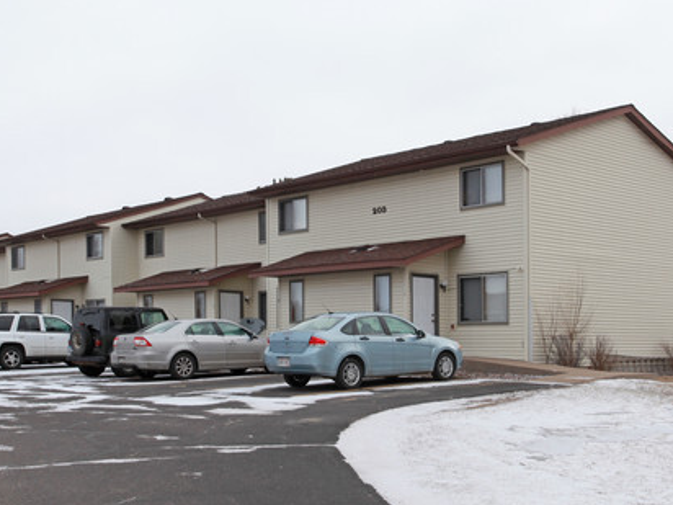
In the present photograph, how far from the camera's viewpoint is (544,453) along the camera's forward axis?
963 centimetres

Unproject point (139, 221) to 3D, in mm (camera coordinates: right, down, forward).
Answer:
(-8717, -1374, 39516)

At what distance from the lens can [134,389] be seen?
58.7 feet

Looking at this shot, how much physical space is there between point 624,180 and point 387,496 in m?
21.1

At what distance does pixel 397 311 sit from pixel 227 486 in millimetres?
16562

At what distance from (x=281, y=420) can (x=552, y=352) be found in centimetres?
1243

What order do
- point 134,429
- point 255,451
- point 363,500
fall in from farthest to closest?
point 134,429 > point 255,451 > point 363,500

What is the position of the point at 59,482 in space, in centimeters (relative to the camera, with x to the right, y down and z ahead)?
(-253, 211, 814)

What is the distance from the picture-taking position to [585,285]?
2478 centimetres

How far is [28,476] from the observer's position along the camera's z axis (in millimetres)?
8492

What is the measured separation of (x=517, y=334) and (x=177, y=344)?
344 inches

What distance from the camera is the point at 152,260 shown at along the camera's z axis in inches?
1551

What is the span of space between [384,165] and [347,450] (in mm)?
17411

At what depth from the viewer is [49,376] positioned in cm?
2298

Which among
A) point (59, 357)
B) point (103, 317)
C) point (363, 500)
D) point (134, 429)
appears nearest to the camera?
point (363, 500)

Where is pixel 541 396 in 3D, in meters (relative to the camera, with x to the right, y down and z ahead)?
(3.32, 2.33, 14.74)

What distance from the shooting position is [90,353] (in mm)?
21990

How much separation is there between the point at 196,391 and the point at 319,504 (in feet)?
33.3

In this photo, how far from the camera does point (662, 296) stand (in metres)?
27.7

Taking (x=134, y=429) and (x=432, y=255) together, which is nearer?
(x=134, y=429)

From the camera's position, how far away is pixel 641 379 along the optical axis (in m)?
18.1

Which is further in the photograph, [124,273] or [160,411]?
[124,273]

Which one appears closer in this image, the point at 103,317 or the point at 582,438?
the point at 582,438
